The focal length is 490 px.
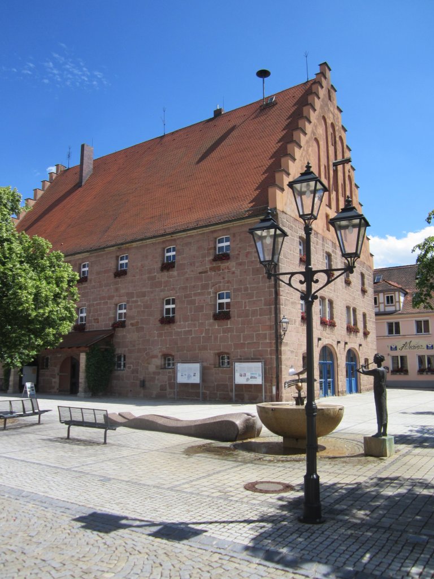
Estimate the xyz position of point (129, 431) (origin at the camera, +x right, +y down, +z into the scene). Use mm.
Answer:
(-2280, 3687, 12758)

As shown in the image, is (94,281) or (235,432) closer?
(235,432)

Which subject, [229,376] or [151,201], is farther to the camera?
[151,201]

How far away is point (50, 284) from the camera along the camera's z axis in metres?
16.7

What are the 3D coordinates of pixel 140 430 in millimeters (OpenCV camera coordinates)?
(-2020, 3733, 13070)

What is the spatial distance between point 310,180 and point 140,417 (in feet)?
29.3

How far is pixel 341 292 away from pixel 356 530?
24.1 metres

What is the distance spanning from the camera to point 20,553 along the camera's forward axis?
475 centimetres

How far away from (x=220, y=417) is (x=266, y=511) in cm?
603

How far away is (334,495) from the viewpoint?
664 cm

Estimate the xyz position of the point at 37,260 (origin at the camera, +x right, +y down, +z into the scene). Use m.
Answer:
(-6.13, -0.97, 16.75)

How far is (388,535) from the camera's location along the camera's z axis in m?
5.14

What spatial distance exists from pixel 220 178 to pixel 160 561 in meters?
23.2

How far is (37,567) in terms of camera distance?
4441mm

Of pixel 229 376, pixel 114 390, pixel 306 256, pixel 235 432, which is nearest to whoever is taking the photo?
pixel 306 256

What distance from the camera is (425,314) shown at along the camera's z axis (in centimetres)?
4119

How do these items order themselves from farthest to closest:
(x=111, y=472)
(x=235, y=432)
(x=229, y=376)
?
(x=229, y=376) → (x=235, y=432) → (x=111, y=472)

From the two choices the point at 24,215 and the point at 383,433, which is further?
the point at 24,215

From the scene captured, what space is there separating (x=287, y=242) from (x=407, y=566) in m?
18.8

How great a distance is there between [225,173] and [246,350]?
32.9 ft

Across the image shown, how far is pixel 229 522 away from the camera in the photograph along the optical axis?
18.3ft

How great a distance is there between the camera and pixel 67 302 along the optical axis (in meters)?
17.6

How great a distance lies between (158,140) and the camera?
3547 centimetres
